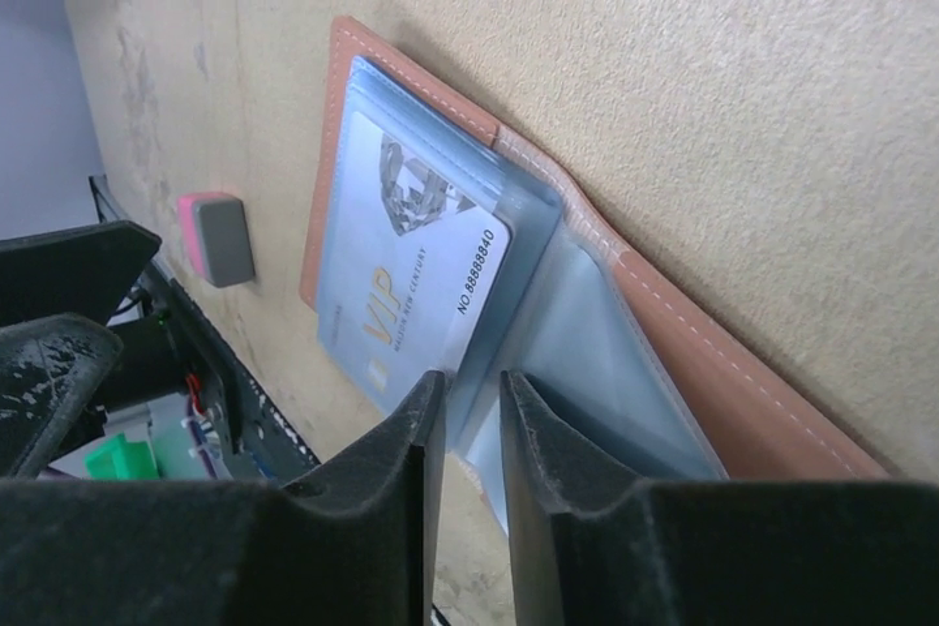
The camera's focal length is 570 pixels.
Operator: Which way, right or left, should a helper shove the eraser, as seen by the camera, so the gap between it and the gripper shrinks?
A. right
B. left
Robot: A. right
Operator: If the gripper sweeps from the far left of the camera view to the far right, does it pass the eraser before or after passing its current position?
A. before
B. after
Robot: A. before
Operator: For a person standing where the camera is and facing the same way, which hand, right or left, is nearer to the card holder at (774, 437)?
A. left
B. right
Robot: B. right
